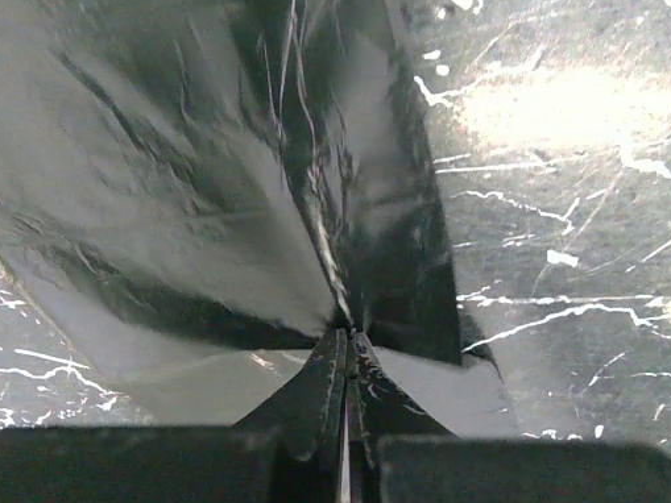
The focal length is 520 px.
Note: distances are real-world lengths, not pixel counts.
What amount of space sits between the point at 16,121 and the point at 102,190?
0.075ft

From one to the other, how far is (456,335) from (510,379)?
0.088ft

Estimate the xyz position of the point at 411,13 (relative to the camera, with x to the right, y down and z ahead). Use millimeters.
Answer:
(15, -45, 99)

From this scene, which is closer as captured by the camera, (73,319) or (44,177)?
(44,177)

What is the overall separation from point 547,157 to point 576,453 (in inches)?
3.67

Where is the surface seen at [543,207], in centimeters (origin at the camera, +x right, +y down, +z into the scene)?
(5.0, -1.0, 12.1)

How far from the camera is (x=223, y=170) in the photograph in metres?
0.126

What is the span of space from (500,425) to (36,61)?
0.164 metres

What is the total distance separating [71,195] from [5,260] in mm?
31

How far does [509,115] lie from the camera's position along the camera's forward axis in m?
0.109

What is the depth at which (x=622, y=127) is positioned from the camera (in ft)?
0.357

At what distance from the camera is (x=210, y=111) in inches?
4.65

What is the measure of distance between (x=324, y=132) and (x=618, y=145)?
65mm

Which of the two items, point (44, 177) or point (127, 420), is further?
point (127, 420)

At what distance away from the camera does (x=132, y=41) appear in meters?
0.109

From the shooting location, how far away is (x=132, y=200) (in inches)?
5.15

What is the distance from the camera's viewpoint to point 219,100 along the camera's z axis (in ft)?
0.383

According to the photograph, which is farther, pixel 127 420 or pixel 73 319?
pixel 127 420

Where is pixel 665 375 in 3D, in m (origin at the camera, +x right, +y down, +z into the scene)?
(0.101, 0.038, 0.151)

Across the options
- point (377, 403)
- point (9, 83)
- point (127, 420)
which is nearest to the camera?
point (377, 403)

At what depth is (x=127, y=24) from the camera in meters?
0.107

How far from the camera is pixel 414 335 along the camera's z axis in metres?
0.148

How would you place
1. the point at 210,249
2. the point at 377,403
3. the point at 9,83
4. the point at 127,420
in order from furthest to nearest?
the point at 127,420, the point at 210,249, the point at 9,83, the point at 377,403
